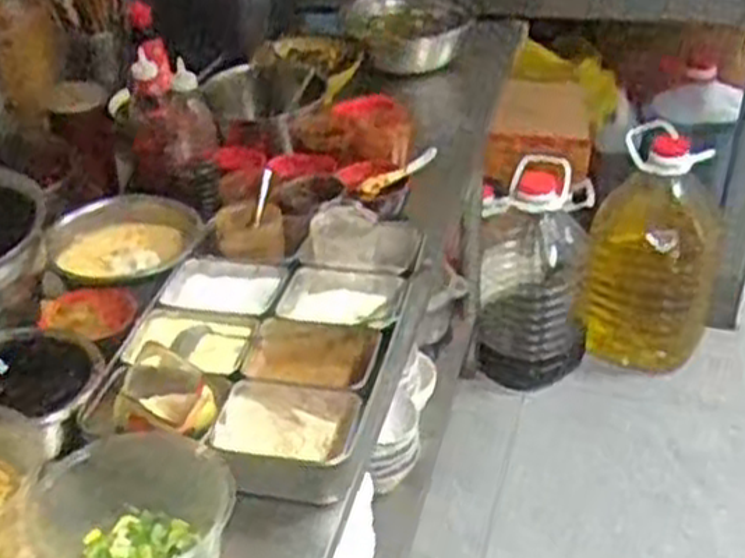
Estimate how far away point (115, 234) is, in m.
1.309
